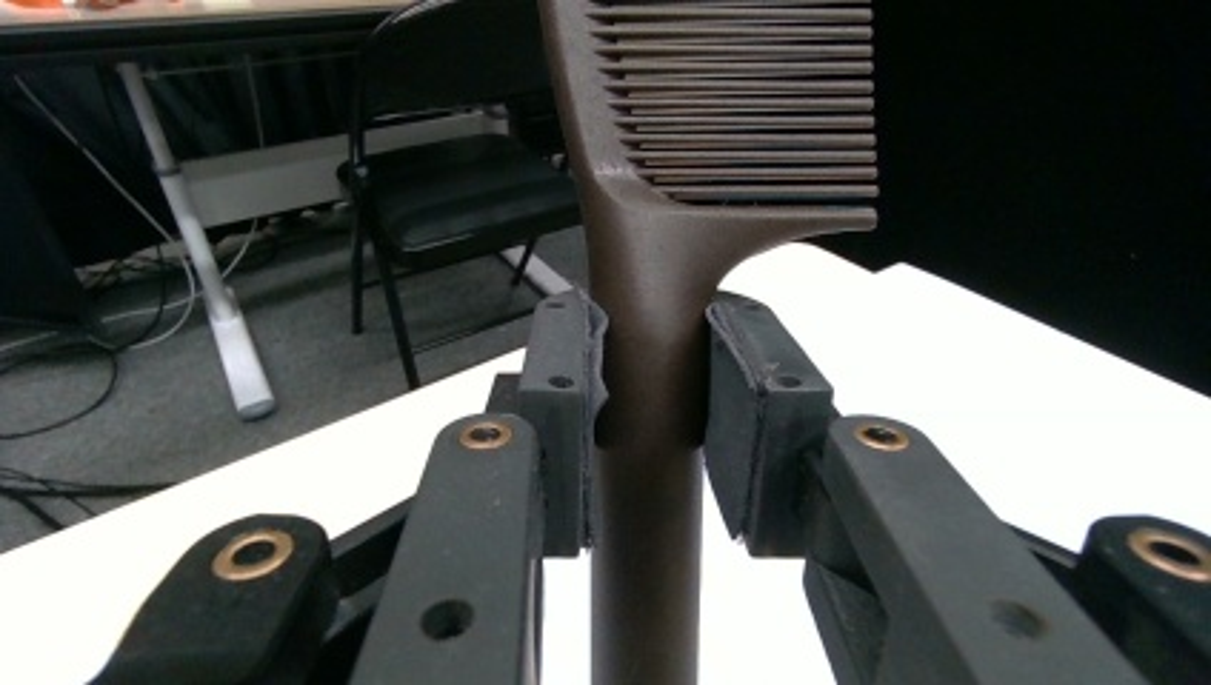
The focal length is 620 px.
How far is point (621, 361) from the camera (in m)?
0.101
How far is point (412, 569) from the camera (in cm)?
5.5
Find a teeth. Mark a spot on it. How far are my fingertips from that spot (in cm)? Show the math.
Where the fingertips would meet: at (661, 353), depth ~ 11.2 cm
Teeth: at (738, 75), depth ~ 10.1 cm
Forward = object depth - fingertip depth = 10.1 - 11.2 = -1.1 cm
Right of the fingertips ~ 1.2 cm
Down from the fingertips ~ -4.6 cm
Total distance = sqrt(forward**2 + right**2 + down**2) = sqrt((-1.1)**2 + 1.2**2 + (-4.6)**2) = 4.9 cm
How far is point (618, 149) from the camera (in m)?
0.103
